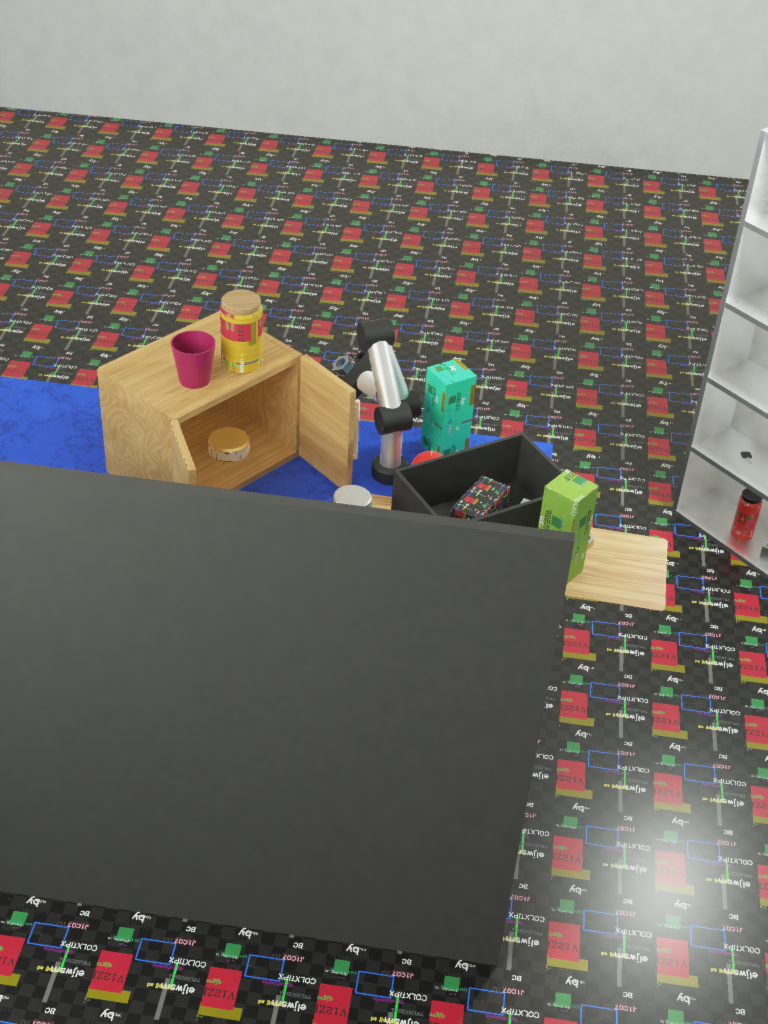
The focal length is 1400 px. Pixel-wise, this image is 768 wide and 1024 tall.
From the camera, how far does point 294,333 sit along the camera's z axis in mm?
4500

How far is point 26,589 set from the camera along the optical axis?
227.5 cm

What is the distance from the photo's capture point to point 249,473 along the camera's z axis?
2857 mm

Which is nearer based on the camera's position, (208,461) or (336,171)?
(208,461)

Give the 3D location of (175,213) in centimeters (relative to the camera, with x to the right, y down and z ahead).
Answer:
(-75.7, -108.4, 508.4)

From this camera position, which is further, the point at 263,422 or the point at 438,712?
the point at 263,422

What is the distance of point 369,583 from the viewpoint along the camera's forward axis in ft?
7.103

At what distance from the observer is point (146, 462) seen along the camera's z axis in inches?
107.42

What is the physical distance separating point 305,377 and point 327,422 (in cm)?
10.0

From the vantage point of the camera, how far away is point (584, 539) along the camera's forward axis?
262.9 cm

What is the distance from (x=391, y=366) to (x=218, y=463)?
0.412 m

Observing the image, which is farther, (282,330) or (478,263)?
(478,263)

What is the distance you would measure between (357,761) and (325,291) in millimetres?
2572

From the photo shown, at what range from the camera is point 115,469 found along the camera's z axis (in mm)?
2830

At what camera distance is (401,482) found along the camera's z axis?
269.9 centimetres

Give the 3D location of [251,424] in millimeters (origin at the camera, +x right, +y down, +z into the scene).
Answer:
(-283, -187, 2988)

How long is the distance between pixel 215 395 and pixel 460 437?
55.7 centimetres
